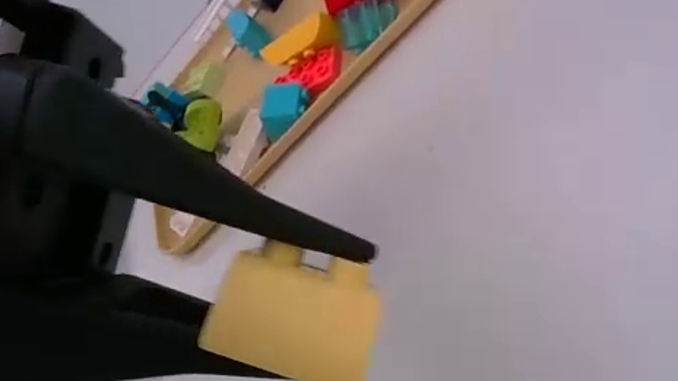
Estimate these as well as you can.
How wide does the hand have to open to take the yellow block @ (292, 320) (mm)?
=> 32
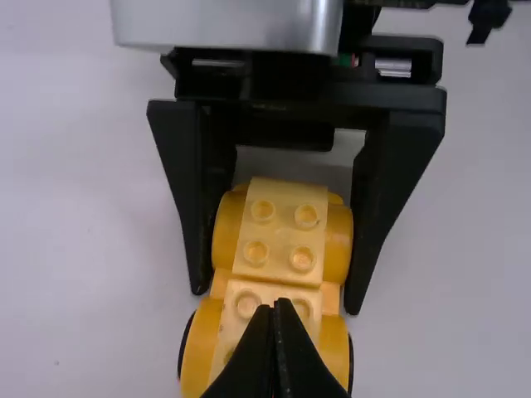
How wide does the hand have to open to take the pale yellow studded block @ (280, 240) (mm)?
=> 31
